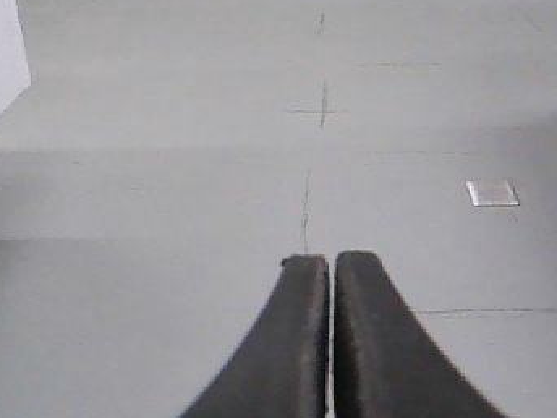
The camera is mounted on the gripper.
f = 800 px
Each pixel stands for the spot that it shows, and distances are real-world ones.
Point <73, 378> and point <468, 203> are 1.00 m apart.
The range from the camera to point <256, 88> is 2.70 m.
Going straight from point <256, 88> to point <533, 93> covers 0.92 m.
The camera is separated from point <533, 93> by 2.54 m.
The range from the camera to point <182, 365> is 1.55 m.
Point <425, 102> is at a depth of 2.52 m.
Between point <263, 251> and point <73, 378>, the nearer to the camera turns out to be point <73, 378>.
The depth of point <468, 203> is 1.98 m.
